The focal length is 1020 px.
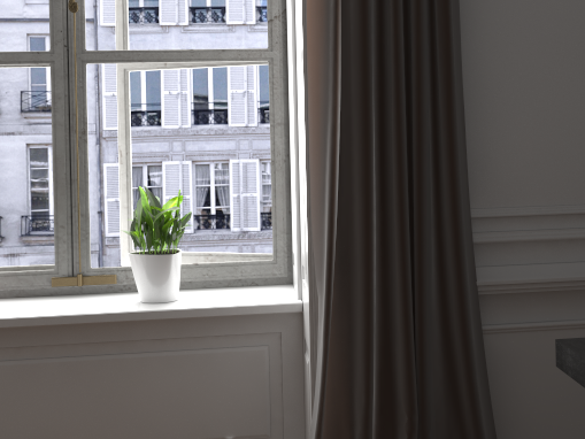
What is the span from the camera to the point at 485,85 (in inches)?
113

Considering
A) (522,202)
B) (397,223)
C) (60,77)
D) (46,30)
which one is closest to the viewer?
(397,223)

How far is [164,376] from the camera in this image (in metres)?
3.25

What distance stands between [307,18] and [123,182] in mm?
1482

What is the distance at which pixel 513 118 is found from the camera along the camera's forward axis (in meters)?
2.88

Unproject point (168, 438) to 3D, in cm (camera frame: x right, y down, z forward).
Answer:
(-37, 67, 326)

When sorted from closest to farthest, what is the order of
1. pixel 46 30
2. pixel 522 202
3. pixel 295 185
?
pixel 522 202, pixel 295 185, pixel 46 30

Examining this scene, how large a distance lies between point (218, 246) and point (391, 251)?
3.72 meters

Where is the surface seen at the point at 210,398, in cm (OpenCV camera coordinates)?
(-25, 55, 326)

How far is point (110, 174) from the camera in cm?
635

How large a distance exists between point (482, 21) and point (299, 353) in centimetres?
119

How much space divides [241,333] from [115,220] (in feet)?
10.8

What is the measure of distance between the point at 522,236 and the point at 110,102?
3923 mm

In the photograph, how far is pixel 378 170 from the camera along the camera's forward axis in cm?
277

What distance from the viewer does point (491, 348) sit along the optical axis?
2928mm

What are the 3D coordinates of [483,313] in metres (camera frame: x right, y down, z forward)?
(0.55, 0.27, 2.92)

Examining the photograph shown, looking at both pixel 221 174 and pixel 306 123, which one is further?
pixel 221 174

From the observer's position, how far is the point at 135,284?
3545mm

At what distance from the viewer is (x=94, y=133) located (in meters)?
6.32

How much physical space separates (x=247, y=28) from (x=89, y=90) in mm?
1027

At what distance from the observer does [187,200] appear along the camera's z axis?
21.0 feet

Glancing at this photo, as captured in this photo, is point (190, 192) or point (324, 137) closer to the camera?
point (324, 137)
